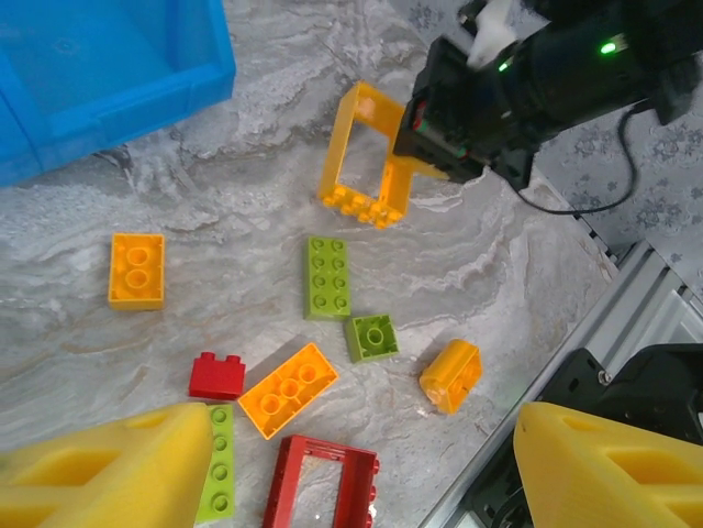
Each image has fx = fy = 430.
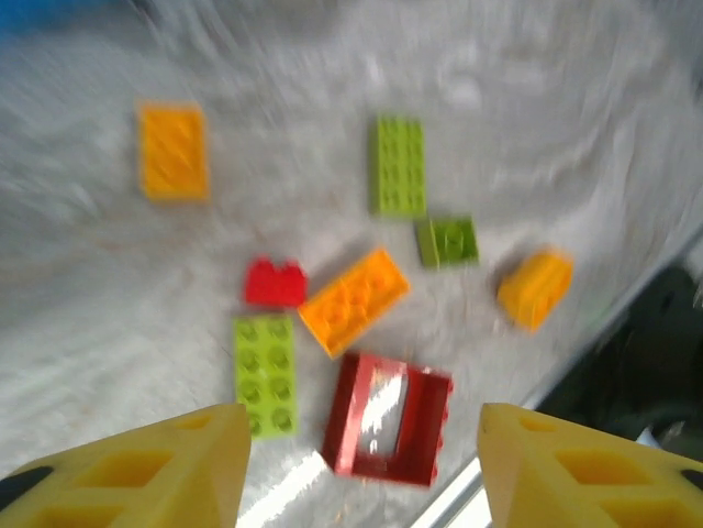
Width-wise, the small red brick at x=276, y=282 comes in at 2.3cm.
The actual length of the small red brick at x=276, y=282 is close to 3.2cm.
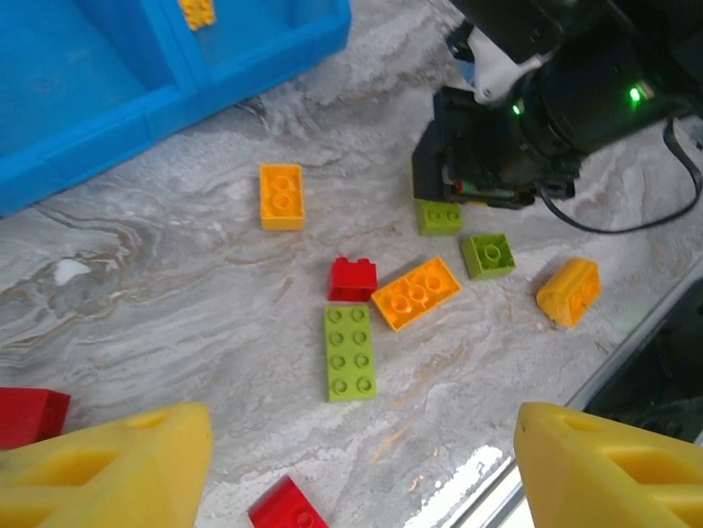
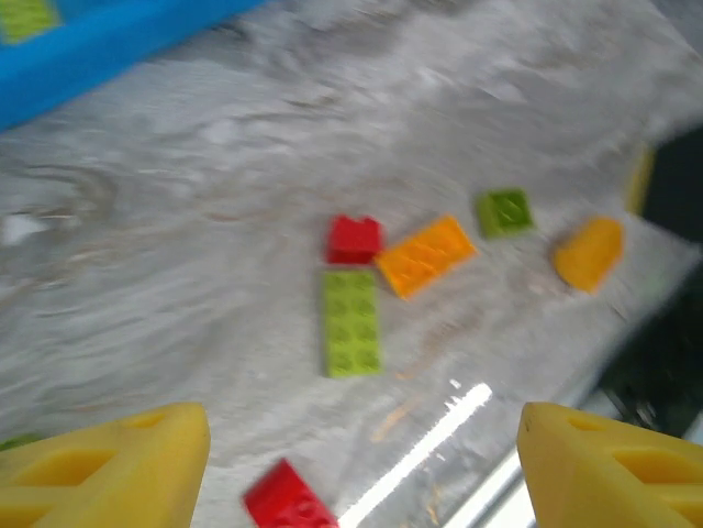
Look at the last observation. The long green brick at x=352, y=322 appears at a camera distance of 26.1cm.
